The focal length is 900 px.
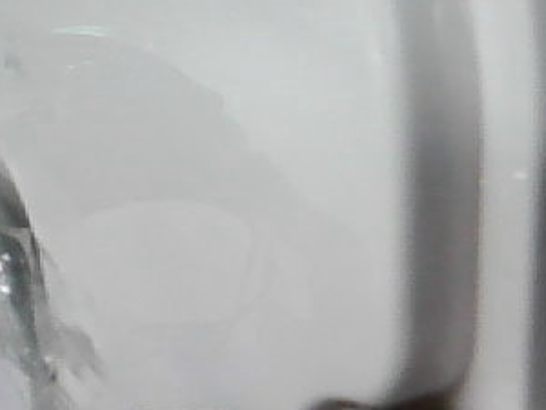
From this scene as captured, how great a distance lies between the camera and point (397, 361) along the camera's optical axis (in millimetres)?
93

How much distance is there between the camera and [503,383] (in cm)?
9.1

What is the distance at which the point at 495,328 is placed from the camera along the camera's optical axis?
9.1cm

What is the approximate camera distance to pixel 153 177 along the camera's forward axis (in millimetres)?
106

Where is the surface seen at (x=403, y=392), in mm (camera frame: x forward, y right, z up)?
(94, 14, -20)

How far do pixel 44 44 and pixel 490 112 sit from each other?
0.056 metres

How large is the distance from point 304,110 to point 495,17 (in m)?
0.022

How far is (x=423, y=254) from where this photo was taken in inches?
3.54

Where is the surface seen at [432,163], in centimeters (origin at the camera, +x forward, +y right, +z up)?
(8.7, 1.5, 0.4)

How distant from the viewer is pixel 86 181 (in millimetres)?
116

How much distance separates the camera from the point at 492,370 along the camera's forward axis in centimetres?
9.2

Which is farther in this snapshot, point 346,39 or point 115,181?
point 115,181

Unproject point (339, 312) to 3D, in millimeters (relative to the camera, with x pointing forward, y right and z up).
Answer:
(98, 7, -12)

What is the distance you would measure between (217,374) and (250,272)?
0.043 feet

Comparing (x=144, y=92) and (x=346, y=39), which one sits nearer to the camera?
(x=346, y=39)

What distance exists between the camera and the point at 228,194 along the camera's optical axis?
0.363 ft

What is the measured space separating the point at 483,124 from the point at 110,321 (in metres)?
0.063

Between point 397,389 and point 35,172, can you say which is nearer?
point 397,389

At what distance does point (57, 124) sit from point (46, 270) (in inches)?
1.32

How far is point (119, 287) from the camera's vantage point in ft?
0.396
